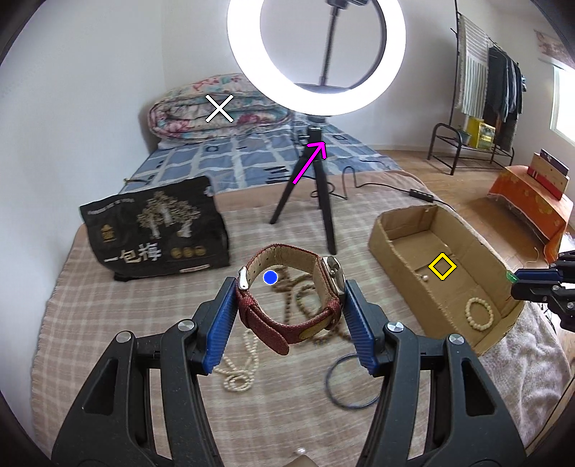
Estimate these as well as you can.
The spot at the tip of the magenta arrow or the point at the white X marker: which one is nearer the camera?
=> the spot at the tip of the magenta arrow
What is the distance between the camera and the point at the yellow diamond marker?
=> roughly 30.7 centimeters
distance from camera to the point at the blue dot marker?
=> roughly 31.8 centimeters
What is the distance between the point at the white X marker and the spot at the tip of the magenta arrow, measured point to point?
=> roughly 82.2 centimeters
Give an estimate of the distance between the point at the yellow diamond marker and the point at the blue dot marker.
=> roughly 29.0 centimeters
